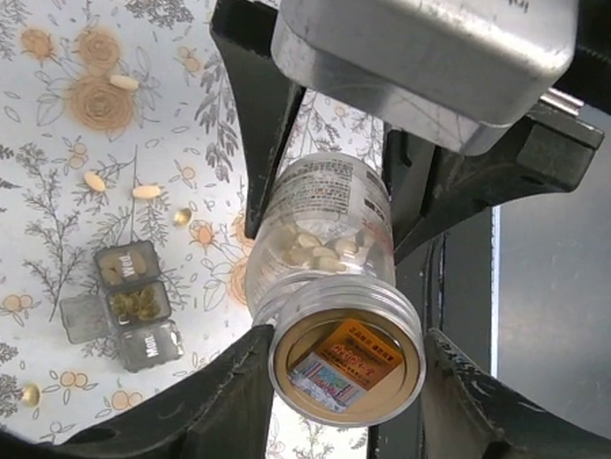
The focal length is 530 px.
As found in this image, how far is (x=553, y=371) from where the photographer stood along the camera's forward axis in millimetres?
516

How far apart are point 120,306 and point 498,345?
34.5 cm

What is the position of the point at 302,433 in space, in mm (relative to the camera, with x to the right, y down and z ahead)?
(-3, 163, 412)

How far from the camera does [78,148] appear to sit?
395mm

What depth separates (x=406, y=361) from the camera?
0.127 m

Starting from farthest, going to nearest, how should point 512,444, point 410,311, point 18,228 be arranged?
point 18,228 → point 410,311 → point 512,444

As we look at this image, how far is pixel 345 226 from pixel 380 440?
321 mm

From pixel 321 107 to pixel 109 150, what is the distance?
0.180 meters

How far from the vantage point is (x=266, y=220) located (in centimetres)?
19.0

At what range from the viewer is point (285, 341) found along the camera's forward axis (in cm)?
12.8

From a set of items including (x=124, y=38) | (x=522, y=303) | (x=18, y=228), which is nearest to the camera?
(x=18, y=228)

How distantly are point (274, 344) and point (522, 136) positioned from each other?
8.3 cm

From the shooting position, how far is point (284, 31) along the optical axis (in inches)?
3.26

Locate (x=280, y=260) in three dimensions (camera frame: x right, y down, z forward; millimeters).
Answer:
(-8, 10, 166)

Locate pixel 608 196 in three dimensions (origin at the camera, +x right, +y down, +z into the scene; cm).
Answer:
(35.6, -4.0, 59.5)

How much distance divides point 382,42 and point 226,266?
0.353m

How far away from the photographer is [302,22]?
0.255 ft

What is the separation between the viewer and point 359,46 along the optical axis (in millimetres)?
78

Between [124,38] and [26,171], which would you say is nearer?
[26,171]

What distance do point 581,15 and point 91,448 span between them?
0.090 m

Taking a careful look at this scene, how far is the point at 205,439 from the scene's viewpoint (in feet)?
0.249

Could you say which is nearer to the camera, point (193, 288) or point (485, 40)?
point (485, 40)

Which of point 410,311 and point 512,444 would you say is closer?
point 512,444
